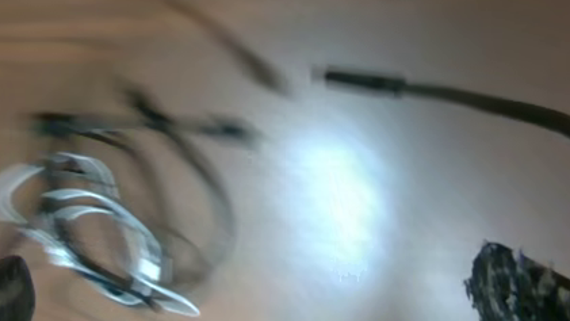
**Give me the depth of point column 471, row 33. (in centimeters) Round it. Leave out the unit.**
21

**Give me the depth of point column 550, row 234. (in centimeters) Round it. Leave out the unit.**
24

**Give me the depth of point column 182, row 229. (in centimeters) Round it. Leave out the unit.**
33

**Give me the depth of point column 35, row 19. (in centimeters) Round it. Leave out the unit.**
29

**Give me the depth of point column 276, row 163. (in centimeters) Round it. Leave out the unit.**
28

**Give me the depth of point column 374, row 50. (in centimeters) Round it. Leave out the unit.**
23

